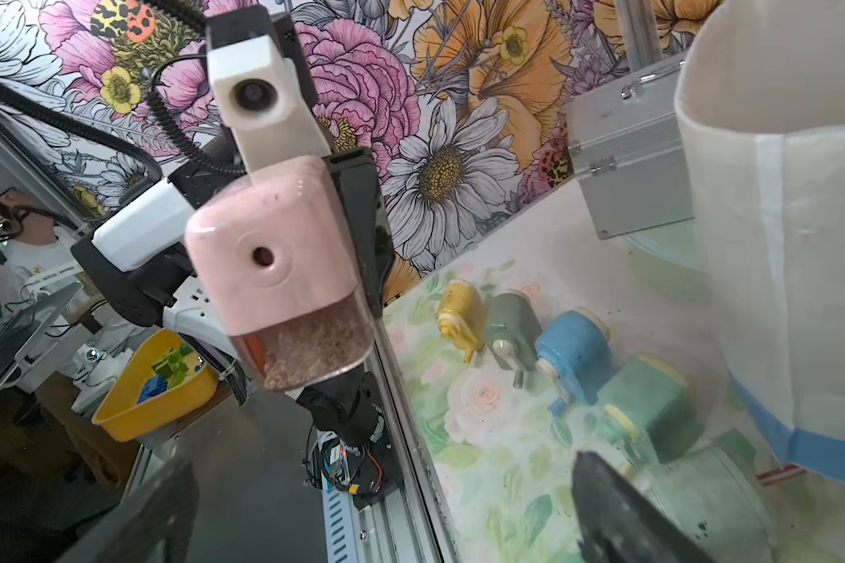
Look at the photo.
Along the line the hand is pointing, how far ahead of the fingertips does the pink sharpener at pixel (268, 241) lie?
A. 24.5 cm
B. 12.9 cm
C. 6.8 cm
C. 6.8 cm
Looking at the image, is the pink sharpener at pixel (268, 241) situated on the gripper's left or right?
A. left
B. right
A. left
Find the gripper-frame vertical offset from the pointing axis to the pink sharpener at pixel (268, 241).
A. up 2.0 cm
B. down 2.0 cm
A. up 2.0 cm
